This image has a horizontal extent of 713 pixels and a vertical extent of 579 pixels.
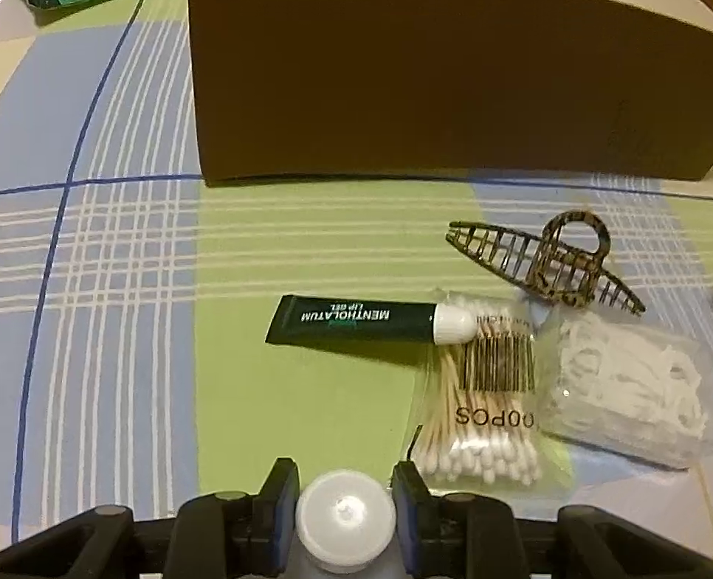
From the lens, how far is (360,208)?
0.277 m

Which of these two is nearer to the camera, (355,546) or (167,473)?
(355,546)

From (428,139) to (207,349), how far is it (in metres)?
0.151

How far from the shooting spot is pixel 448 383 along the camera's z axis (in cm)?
20.1

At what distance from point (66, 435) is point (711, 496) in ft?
0.927

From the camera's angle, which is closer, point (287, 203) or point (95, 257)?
point (95, 257)

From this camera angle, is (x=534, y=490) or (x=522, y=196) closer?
(x=534, y=490)

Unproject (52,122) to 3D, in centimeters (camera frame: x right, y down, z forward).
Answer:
(-18.1, -10.4, 28.5)

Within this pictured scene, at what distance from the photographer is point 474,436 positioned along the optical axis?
0.188 metres

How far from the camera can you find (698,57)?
0.794 feet

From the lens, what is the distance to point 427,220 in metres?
0.279

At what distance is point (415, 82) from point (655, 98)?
14.6 cm

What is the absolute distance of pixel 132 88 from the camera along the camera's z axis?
0.310 meters

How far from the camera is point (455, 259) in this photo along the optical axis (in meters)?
0.266

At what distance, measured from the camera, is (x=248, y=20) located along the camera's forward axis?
0.648 ft

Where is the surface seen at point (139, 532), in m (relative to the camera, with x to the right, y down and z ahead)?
(-0.041, 0.045, 0.091)

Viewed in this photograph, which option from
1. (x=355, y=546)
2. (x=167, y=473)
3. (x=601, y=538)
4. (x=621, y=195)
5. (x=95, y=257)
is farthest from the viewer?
(x=621, y=195)

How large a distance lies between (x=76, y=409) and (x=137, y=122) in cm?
17.6

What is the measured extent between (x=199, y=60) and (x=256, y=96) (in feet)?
0.105

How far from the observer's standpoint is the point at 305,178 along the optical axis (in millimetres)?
283

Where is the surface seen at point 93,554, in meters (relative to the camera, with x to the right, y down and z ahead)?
(-0.042, 0.041, 0.072)

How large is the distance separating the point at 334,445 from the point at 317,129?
146 mm

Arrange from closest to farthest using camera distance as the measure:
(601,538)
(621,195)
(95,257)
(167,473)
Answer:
(601,538) < (167,473) < (95,257) < (621,195)
